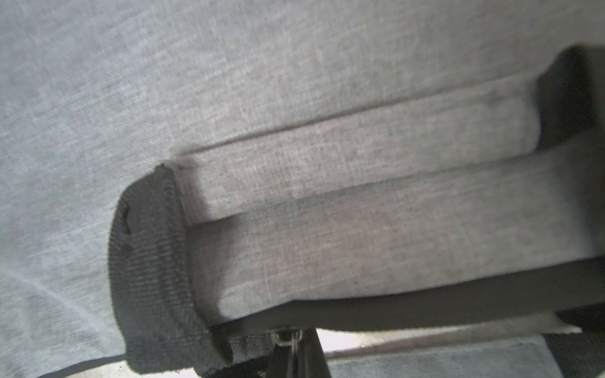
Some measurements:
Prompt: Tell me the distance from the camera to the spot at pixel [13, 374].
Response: 11.5cm

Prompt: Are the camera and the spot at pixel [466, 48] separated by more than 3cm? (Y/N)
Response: Y

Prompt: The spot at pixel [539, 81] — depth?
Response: 7.4cm

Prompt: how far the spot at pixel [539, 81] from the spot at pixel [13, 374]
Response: 24.3cm

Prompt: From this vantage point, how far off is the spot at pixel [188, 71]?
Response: 8.7cm

